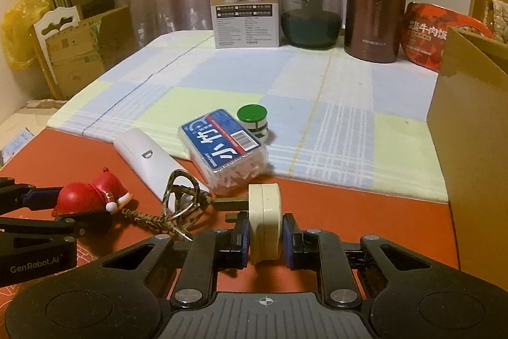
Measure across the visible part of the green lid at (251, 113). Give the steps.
Actual size ≈ 3.0 cm
Endpoints: (236, 113), (267, 113)
Apparent size = 267 - 236 = 31 px
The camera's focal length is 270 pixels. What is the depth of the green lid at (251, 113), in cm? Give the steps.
Depth = focal length · actual size / apparent size = 270 · 3.0 / 31 = 26.1 cm
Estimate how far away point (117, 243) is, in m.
0.187
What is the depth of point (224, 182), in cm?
21.9
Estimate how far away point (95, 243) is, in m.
0.184
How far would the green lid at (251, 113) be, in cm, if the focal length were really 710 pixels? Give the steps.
Depth = focal length · actual size / apparent size = 710 · 3.0 / 31 = 68.7 cm
